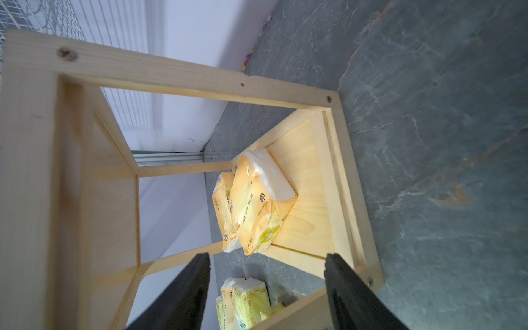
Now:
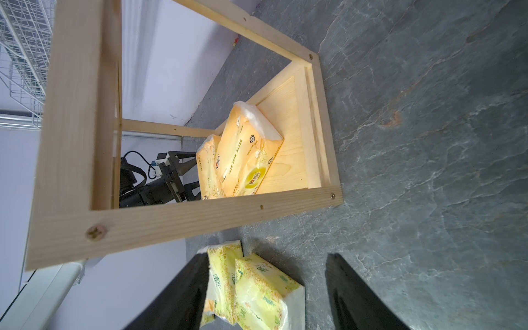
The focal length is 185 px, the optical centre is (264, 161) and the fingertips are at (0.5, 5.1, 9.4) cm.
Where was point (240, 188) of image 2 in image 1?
[254, 244]
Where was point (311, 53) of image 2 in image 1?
[329, 94]
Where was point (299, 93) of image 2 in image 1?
[318, 142]
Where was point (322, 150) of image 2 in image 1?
[352, 219]
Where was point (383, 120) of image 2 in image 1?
[437, 193]
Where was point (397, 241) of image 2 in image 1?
out of view
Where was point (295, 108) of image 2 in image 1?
[314, 159]
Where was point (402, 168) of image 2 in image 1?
[473, 268]
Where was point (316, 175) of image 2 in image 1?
[346, 250]
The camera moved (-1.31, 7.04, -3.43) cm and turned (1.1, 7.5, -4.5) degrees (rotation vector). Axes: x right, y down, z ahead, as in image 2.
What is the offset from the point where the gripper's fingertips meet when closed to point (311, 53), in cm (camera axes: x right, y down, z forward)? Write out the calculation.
Same point in image 1: (329, 94)
Lens distortion: small, but non-square pixels can throw off triangulation
Depth by eye ~ 23.2 cm
Right of the camera ~ 6.0 cm
Down from the camera ~ -12.6 cm
Offset = (right, down, depth) - fingertips = (6.0, -12.6, 23.2) - (0.5, 5.1, 9.4) = (5.5, -17.7, 13.8) cm
Would the fingertips close on that exact spot? no
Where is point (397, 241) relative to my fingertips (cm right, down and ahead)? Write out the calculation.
Same point in image 1: out of view, so can't triangulate
Depth by eye ~ 17.0 cm
Right of the camera ~ 12.3 cm
Down from the camera ~ 6.9 cm
Offset = (right, down, depth) - fingertips = (12.3, 6.9, 17.0) - (0.5, 5.1, 9.4) = (11.8, 1.8, 7.6) cm
Would the fingertips close on that exact spot? no
